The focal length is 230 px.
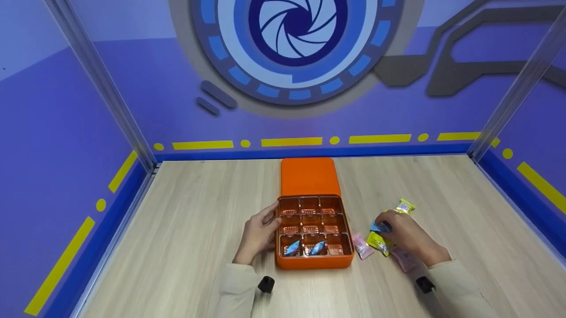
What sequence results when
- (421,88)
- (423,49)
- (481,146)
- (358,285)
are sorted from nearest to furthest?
1. (358,285)
2. (423,49)
3. (421,88)
4. (481,146)

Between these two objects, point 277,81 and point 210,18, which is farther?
point 277,81

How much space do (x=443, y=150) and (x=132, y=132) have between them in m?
1.098

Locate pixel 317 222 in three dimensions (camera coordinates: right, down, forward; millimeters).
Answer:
(103, 186, 644)

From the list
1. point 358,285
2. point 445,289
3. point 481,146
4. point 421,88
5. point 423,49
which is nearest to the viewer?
point 445,289

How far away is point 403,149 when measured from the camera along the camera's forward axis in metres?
0.863

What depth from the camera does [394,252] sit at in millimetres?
580

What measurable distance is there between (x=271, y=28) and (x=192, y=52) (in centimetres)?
22.4

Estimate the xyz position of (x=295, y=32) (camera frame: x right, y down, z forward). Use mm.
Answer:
(41, -317, 604)

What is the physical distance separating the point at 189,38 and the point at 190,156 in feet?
1.366

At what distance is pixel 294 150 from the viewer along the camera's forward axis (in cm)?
86.3

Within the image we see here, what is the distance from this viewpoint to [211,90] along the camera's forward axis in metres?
0.711

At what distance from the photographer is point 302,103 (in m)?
0.744

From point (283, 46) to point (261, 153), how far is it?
0.381m

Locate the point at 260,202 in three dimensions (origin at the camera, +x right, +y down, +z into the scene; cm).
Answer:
(-6.0, 14.6, 72.2)

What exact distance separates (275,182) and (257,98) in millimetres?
279

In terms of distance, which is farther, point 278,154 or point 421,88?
point 278,154

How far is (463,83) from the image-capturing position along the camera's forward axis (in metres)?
0.693

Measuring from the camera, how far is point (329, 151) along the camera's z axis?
863 millimetres

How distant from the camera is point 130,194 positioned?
2.620 ft

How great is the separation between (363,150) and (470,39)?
0.426m

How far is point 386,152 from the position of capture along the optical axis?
866mm

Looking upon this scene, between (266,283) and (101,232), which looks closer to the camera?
(266,283)
